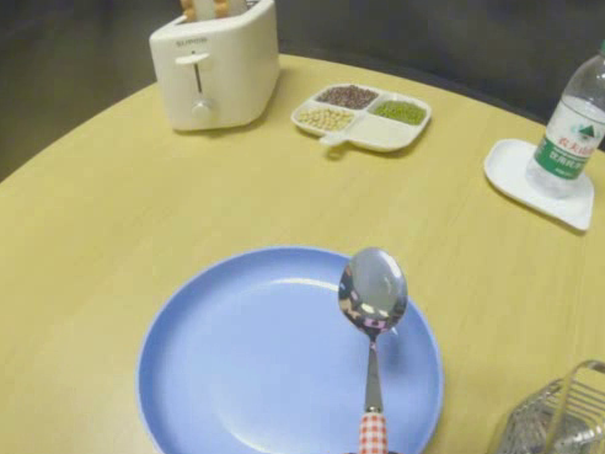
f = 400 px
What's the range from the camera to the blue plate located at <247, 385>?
26.2 centimeters
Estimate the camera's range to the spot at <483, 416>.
24.1 centimeters
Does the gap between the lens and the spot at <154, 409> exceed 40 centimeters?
no
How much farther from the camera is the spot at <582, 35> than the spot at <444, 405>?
20.9 centimeters
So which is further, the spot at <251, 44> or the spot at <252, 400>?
the spot at <251, 44>
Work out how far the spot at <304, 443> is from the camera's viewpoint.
22.9 centimeters
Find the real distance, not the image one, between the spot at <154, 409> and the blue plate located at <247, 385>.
7.0 centimeters
